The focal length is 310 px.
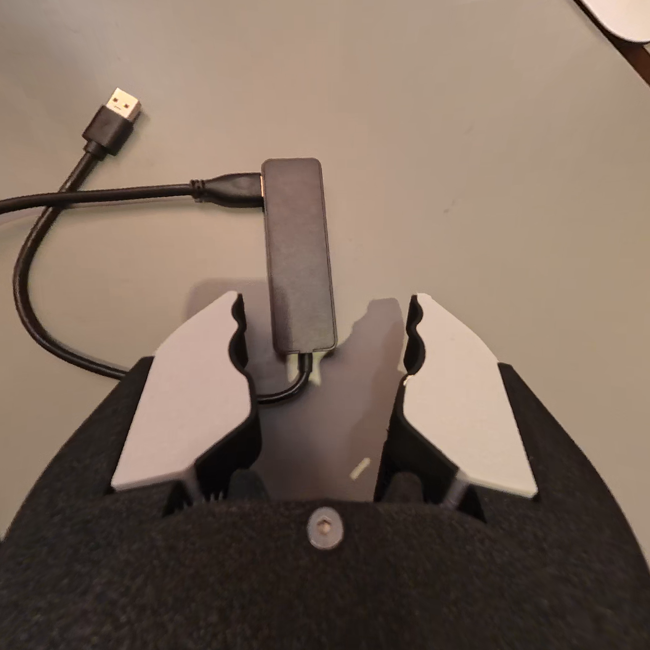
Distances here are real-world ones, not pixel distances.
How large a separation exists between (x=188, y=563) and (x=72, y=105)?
0.22 metres

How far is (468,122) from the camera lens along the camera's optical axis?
182 mm

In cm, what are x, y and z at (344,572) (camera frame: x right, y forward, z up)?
(0.3, 4.5, -3.6)

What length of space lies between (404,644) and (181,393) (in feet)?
0.21

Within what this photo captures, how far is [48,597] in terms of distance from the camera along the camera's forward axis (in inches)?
1.81

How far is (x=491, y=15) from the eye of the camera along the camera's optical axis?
0.632 ft

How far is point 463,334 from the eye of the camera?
0.10 m

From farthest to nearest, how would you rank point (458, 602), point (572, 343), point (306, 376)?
point (572, 343)
point (306, 376)
point (458, 602)

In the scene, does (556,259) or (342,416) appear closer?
(342,416)

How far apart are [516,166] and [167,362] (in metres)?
0.21

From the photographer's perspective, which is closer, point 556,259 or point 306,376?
point 306,376

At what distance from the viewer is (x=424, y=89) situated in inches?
7.16

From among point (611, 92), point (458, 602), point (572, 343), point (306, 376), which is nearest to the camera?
point (458, 602)

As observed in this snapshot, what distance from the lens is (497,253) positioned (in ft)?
0.57

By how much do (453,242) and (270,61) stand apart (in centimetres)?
14.9

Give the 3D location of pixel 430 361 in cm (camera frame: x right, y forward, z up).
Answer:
(3.1, 8.9, -1.0)

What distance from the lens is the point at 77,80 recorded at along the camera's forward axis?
0.16m

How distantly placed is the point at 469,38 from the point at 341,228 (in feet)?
0.51

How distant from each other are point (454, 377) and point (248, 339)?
0.10 m

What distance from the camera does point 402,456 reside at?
73 mm

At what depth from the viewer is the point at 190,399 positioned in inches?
3.01

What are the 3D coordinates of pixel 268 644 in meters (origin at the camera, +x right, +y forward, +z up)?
(-0.007, 0.040, -0.040)
